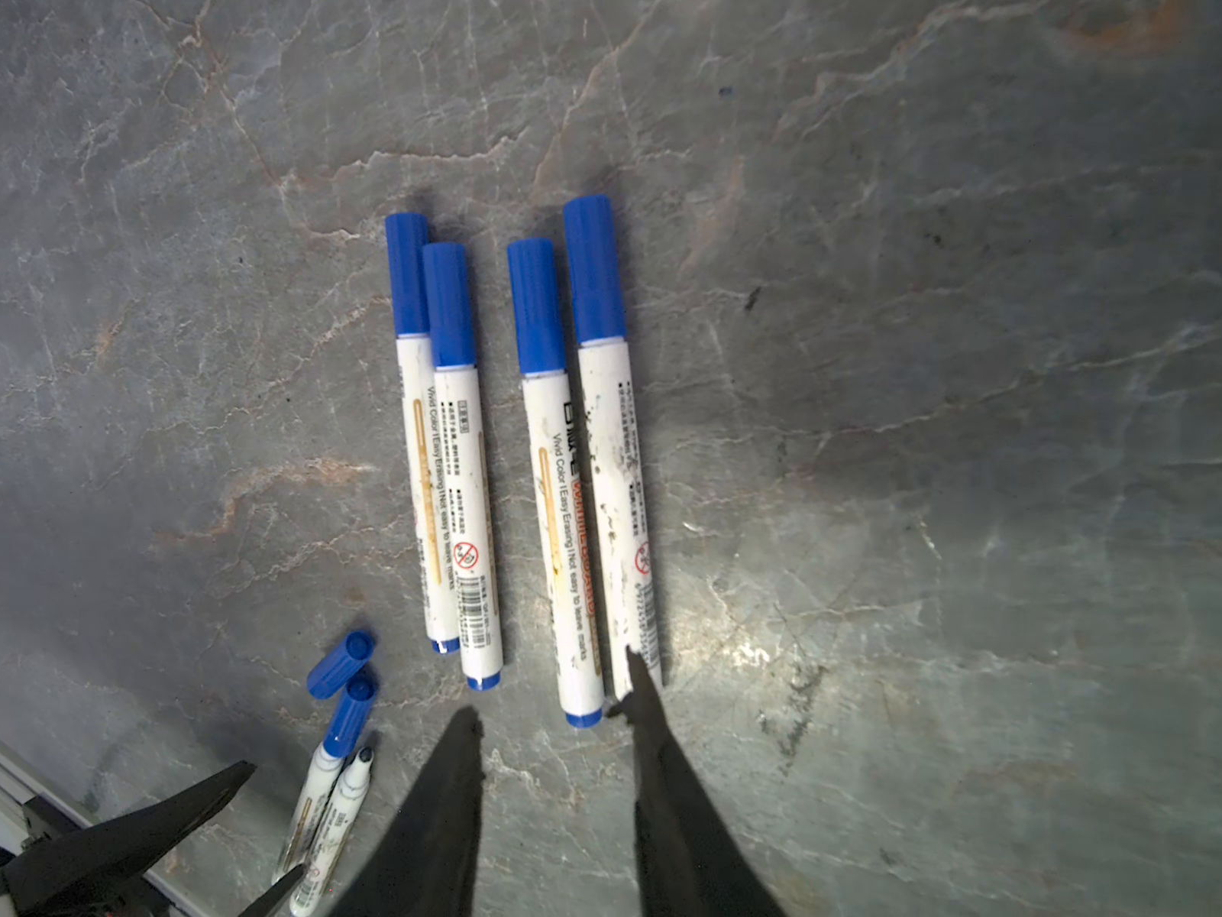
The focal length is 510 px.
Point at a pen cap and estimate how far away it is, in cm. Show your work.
Position in the image: (350, 654)
Edges: (310, 693), (370, 637)
Span in the image = √((370 - 310)² + (693 - 637)²) = 82 px
Real span ≈ 3.5 cm
Distance = focal length × real span / span in the image = 510 × 3.5 / 82 = 21.8 cm
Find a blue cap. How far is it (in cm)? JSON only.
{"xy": [447, 281], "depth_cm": 15.3}
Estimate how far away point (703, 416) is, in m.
0.14
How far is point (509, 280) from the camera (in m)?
0.16
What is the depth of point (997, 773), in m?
0.12
